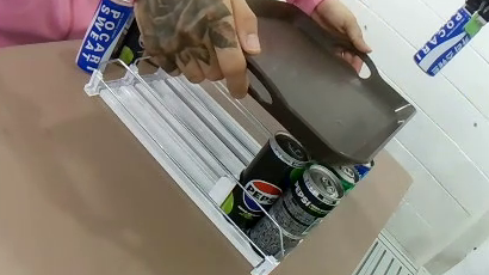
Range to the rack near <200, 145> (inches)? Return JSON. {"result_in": 25.9}
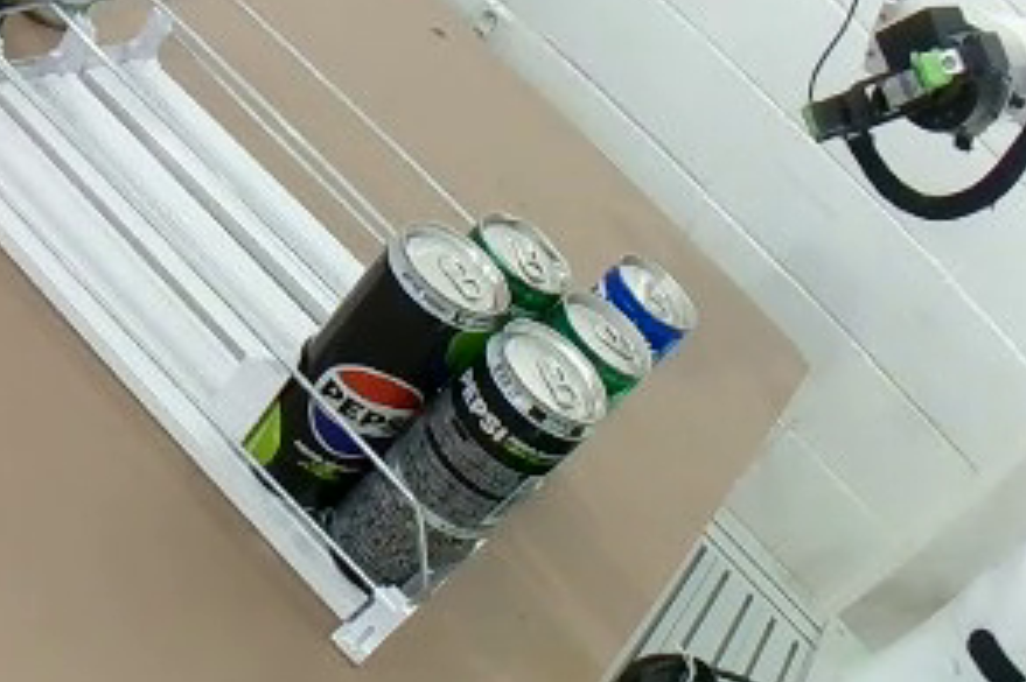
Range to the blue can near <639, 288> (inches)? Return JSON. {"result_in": 24.4}
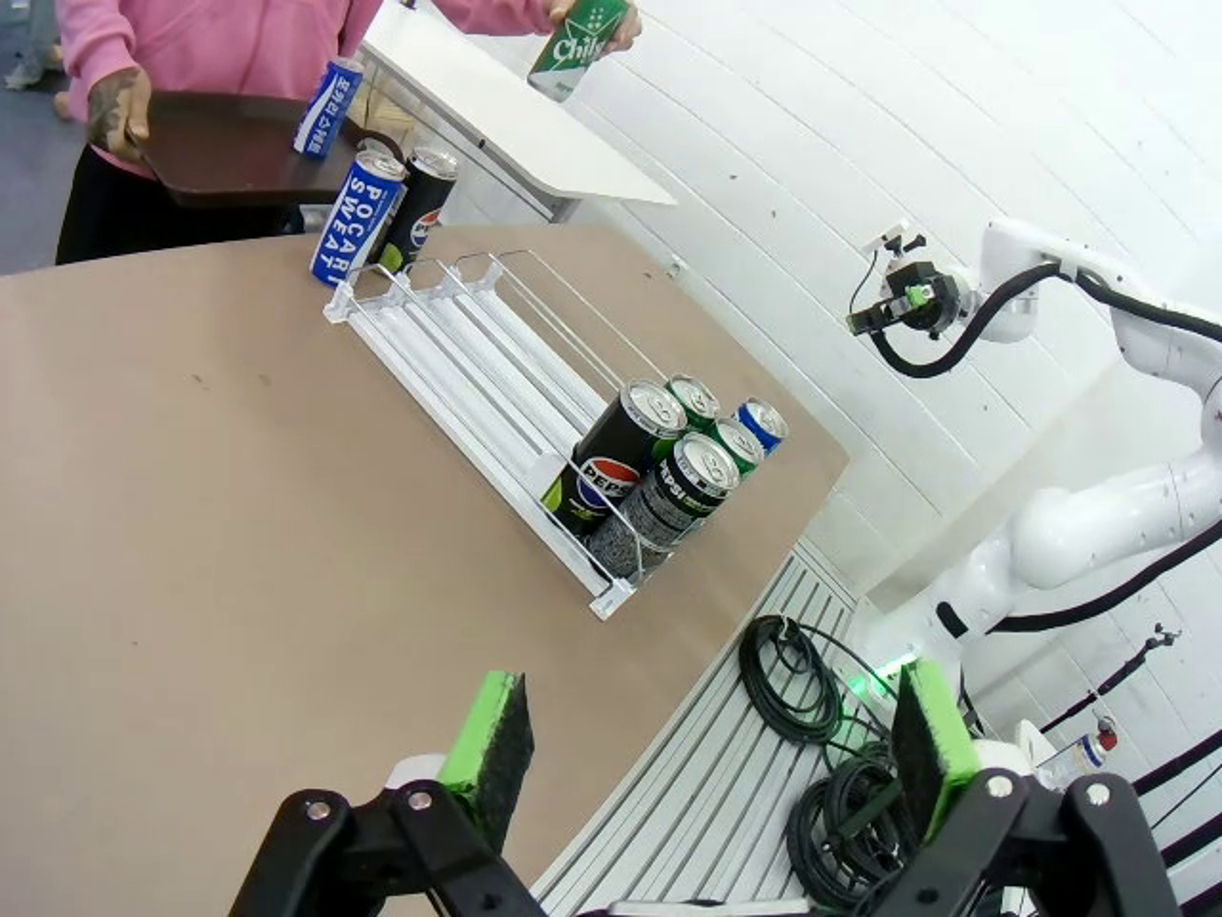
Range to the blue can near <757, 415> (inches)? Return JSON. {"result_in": 24.3}
